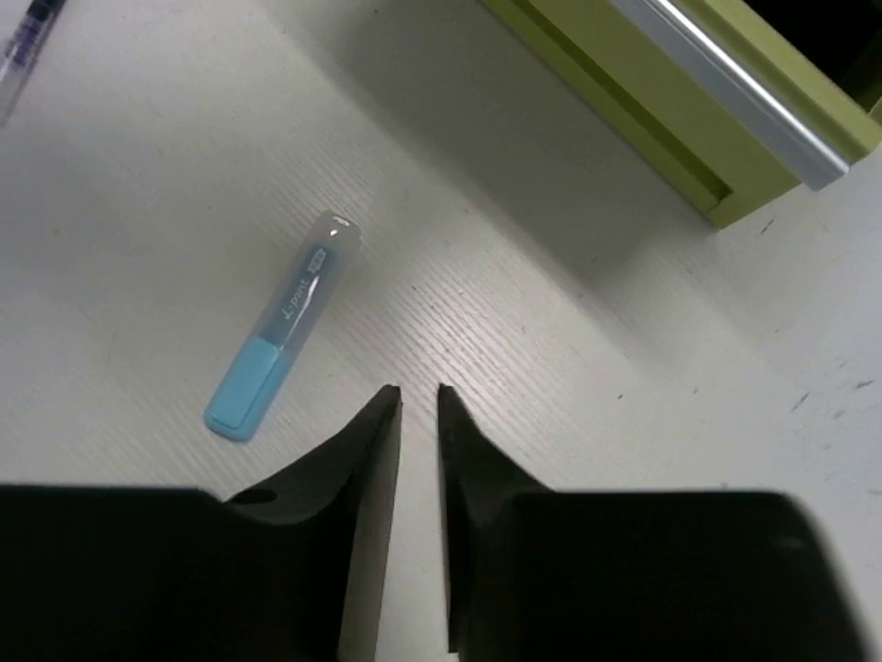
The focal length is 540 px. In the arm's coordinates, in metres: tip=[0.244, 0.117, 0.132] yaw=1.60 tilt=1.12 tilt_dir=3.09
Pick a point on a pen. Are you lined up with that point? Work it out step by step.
Pen: at (32, 42)
Where the gripper would land, going straight down: (391, 427)
Offset right in the picture ~ -0.186 m
Offset up in the picture ~ 0.188 m
Picture right, in the arm's axes = (cos(yaw), sin(yaw)) = (cos(1.60), sin(1.60)) = (-0.029, 1.000)
Picture up, in the arm's axes = (-sin(yaw), cos(yaw)) = (-1.000, -0.029)
Move = offset right * picture right + offset up * picture up = -0.186 * (-0.029, 1.000) + 0.188 * (-1.000, -0.029) = (-0.183, -0.191) m
Target = tip + move = (0.244, 0.117) + (-0.183, -0.191) = (0.061, -0.074) m
Distance to move = sqrt((-0.183)**2 + (-0.191)**2) = 0.265 m
Lined up (within 0.02 m)? 0.265 >= 0.02, so no
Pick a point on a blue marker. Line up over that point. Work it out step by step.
Blue marker: at (258, 371)
Where the gripper would land, going straight down: (391, 427)
Offset right in the picture ~ -0.061 m
Offset up in the picture ~ 0.023 m
Picture right, in the arm's axes = (cos(yaw), sin(yaw)) = (cos(1.60), sin(1.60)) = (-0.029, 1.000)
Picture up, in the arm's axes = (-sin(yaw), cos(yaw)) = (-1.000, -0.029)
Move = offset right * picture right + offset up * picture up = -0.061 * (-0.029, 1.000) + 0.023 * (-1.000, -0.029) = (-0.021, -0.062) m
Target = tip + move = (0.244, 0.117) + (-0.021, -0.062) = (0.223, 0.055) m
Distance to move = sqrt((-0.021)**2 + (-0.062)**2) = 0.065 m
Lined up to begin with (within 0.02 m)? 0.065 >= 0.02, so no
